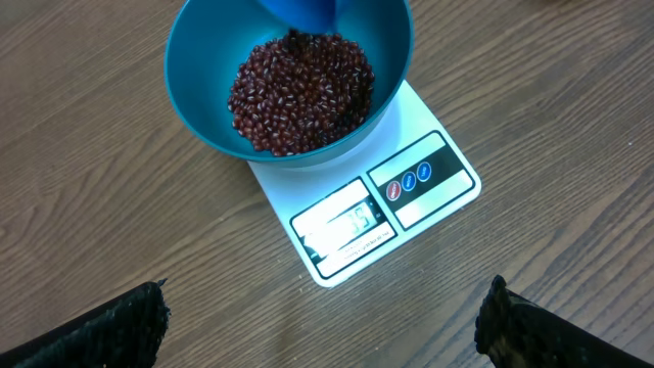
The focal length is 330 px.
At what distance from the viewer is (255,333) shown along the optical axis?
0.266 m

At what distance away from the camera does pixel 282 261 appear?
0.279 meters

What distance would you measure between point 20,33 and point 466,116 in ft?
1.716

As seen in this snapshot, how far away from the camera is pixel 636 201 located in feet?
0.833

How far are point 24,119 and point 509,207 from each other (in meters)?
0.501

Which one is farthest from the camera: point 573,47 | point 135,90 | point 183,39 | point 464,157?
point 135,90

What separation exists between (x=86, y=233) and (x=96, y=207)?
0.086 ft

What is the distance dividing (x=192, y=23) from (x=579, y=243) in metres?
0.335

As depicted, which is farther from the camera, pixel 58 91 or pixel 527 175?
pixel 58 91

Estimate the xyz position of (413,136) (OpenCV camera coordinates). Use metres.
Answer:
(0.069, -0.040, 0.271)

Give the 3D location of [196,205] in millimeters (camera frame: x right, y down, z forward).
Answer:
(-121, 19, 304)

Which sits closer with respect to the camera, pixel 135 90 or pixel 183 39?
pixel 183 39

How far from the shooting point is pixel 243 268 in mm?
282

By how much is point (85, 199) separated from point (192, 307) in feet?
0.521

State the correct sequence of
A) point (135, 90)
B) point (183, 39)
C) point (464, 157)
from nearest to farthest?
point (183, 39)
point (464, 157)
point (135, 90)

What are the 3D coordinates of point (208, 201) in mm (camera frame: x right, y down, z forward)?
(-110, 15, 304)

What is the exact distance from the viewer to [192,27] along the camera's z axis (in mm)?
242

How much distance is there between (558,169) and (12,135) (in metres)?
0.542

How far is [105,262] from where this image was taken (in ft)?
0.990

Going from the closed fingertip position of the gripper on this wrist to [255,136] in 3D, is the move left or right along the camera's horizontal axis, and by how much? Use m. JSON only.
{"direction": "left", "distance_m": 0.057}

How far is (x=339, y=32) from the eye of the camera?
28.2 centimetres

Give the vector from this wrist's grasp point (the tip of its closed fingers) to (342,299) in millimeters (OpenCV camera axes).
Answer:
(12, 57, 169)

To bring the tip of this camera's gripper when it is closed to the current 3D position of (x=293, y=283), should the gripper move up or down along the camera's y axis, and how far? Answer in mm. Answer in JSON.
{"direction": "down", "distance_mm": 47}

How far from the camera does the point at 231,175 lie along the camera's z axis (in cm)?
30.8

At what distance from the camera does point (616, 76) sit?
11.14 inches

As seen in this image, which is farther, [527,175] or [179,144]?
[179,144]

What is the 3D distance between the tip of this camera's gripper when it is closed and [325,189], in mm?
177
